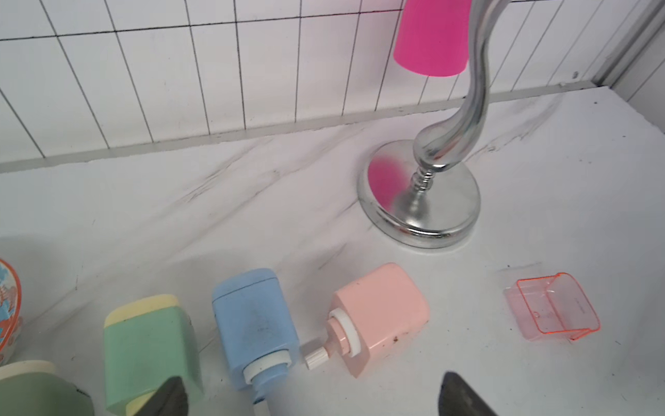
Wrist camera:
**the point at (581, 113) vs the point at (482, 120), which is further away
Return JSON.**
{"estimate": "point at (581, 113)"}

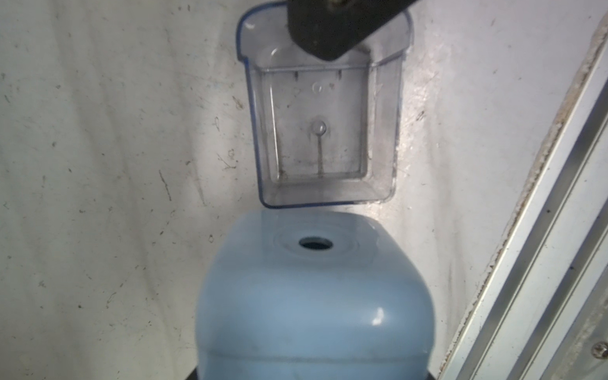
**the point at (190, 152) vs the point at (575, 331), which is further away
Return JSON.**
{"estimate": "point at (575, 331)"}

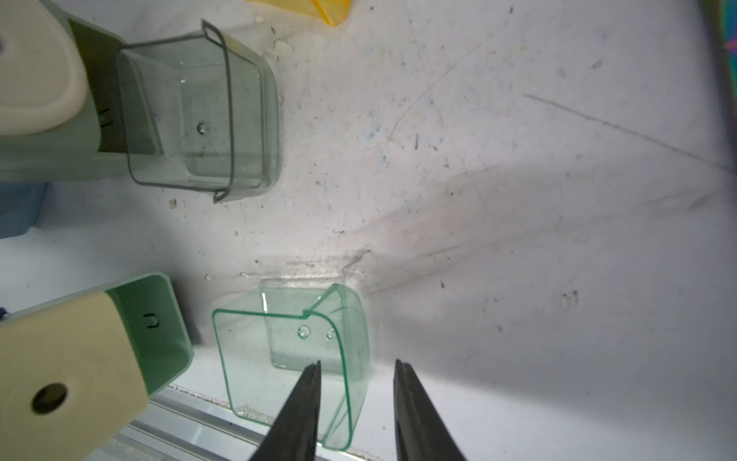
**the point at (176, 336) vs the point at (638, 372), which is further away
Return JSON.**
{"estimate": "point at (176, 336)"}

